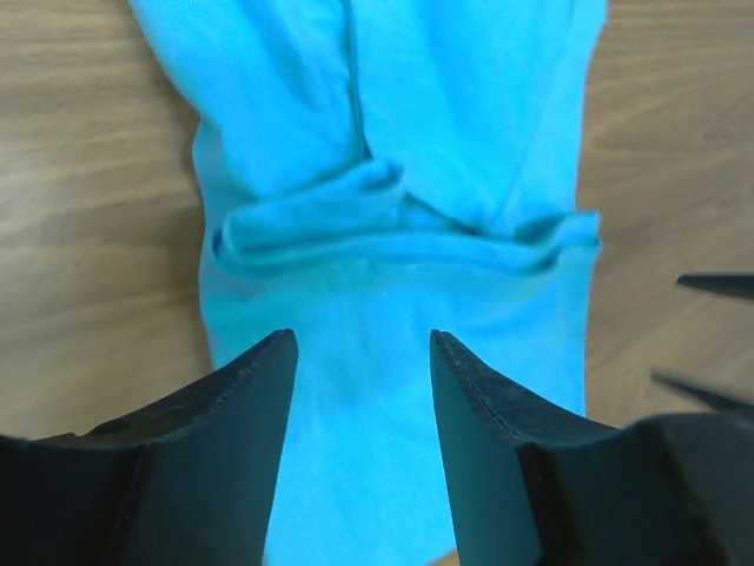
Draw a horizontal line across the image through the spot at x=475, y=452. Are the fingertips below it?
No.
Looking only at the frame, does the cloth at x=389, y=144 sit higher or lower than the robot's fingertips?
Higher.
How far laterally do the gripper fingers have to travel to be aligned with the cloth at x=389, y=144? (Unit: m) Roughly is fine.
Right: 0.01 m.
